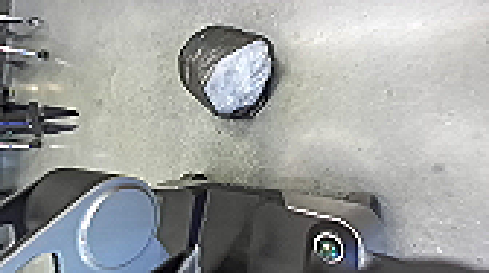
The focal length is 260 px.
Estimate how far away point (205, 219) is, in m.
0.724
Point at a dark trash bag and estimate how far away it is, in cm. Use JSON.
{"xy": [225, 53], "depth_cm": 73.5}
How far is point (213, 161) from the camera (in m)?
1.016
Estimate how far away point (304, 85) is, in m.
0.832
